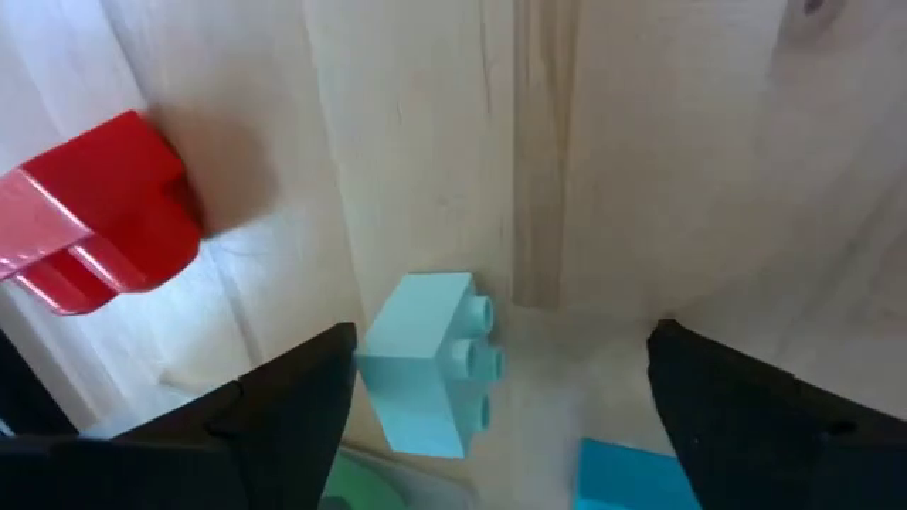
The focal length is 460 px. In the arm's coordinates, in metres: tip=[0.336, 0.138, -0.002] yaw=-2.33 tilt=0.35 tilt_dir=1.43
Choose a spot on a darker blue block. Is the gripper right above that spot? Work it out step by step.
Darker blue block: at (632, 475)
Where the gripper would land: (499, 339)
Gap right in the picture ≈ 0.039 m
Gap up in the picture ≈ -0.042 m
Picture right, in the arm's axes = (cos(yaw), sin(yaw)) = (cos(-2.33), sin(-2.33)) = (-0.688, -0.725)
Picture up, in the arm's axes = (-sin(yaw), cos(yaw)) = (0.725, -0.688)
Move = gap right * picture right + gap up * picture up = 0.039 * (-0.688, -0.725) + (-0.042) * (0.725, -0.688) = (-0.057, 0.001) m
Goal = tip + move = (0.336, 0.138) + (-0.057, 0.001) = (0.279, 0.139) m
Distance to move = sqrt((-0.057)^2 + 0.001^2) = 0.057 m
Lined up (within 0.02 m)? 0.057 >= 0.02, so no
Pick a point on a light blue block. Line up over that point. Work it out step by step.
Light blue block: at (424, 360)
Where the gripper would land: (499, 339)
Gap right in the picture ≈ -0.011 m
Gap up in the picture ≈ 0.009 m (as if seen from straight overhead; perspective puts the point's pixel below the landing spot)
Picture right, in the arm's axes = (cos(yaw), sin(yaw)) = (cos(-2.33), sin(-2.33)) = (-0.688, -0.725)
Picture up, in the arm's axes = (-sin(yaw), cos(yaw)) = (0.725, -0.688)
Move = gap right * picture right + gap up * picture up = -0.011 * (-0.688, -0.725) + 0.009 * (0.725, -0.688) = (0.014, 0.002) m
Goal = tip + move = (0.336, 0.138) + (0.014, 0.002) = (0.350, 0.140) m
Distance to move = sqrt(0.014^2 + 0.002^2) = 0.014 m
Lined up to begin with (within 0.02 m)? 0.014 < 0.02, so yes
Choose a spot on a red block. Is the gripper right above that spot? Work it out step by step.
Red block: at (98, 213)
Where the gripper would land: (499, 339)
Gap right in the picture ≈ -0.090 m
Gap up in the picture ≈ 0.029 m
Picture right, in the arm's axes = (cos(yaw), sin(yaw)) = (cos(-2.33), sin(-2.33)) = (-0.688, -0.725)
Picture up, in the arm's axes = (-sin(yaw), cos(yaw)) = (0.725, -0.688)
Move = gap right * picture right + gap up * picture up = -0.090 * (-0.688, -0.725) + 0.029 * (0.725, -0.688) = (0.083, 0.045) m
Goal = tip + move = (0.336, 0.138) + (0.083, 0.045) = (0.419, 0.183) m
Distance to move = sqrt(0.083^2 + 0.045^2) = 0.094 m
Lined up (within 0.02 m)? 0.094 >= 0.02, so no
